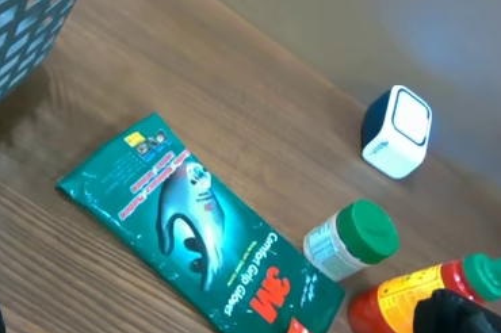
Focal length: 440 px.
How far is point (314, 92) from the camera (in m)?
0.725
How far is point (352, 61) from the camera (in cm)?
75.3
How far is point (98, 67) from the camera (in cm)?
49.9
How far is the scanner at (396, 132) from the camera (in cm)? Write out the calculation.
Physical span ≈ 13.6 cm
Edge pixels: (378, 169), (415, 95)
Span in pixels = √((415 - 378)² + (169 - 95)²) = 83 px
Depth = focal length · physical span / span in pixels = 440 · 13.6 / 83 = 72.1 cm
